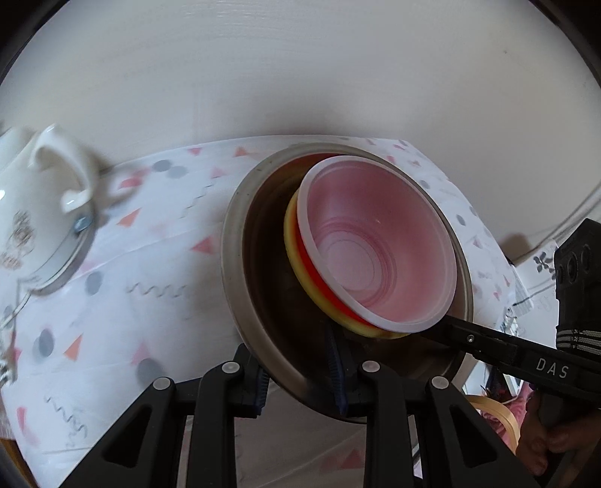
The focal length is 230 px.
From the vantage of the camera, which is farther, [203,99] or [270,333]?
[203,99]

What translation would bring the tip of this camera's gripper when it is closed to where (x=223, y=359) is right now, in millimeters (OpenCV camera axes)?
(-61, 43, 41)

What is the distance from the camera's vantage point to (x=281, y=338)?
0.097 m

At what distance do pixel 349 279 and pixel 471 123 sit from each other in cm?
84.9

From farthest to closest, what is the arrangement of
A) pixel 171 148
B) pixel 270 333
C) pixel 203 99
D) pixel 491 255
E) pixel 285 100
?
1. pixel 491 255
2. pixel 285 100
3. pixel 171 148
4. pixel 203 99
5. pixel 270 333

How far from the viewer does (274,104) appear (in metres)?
0.311

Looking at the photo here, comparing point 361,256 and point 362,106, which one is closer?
point 361,256

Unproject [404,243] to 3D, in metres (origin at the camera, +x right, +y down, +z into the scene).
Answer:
(0.076, -0.014, 0.152)

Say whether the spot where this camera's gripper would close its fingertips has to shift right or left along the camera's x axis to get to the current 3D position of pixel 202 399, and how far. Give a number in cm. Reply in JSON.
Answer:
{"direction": "left", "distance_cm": 2.9}

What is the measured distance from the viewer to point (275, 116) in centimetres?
33.1

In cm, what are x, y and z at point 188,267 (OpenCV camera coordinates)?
(-10.3, 0.4, 20.0)

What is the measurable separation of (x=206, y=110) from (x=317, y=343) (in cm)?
33.0

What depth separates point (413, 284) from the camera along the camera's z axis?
14.1 cm

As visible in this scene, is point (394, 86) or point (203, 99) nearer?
point (203, 99)

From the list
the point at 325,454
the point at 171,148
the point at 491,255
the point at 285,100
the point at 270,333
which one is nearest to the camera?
the point at 270,333

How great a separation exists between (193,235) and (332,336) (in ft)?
0.598

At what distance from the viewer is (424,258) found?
0.470 feet

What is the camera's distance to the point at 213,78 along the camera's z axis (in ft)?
0.723

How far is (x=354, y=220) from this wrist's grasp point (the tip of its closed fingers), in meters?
0.081

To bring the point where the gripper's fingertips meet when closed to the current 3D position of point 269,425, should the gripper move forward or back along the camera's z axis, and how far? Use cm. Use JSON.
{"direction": "forward", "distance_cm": 2.3}

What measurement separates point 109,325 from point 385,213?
248 millimetres

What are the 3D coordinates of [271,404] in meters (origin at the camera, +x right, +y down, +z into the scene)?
(-0.021, 0.114, 0.163)

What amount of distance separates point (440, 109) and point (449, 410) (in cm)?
81.6

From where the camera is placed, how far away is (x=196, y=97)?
232mm

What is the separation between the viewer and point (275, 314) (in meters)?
0.108

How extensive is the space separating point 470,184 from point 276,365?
3.303 ft

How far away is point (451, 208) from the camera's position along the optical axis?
39.3 centimetres
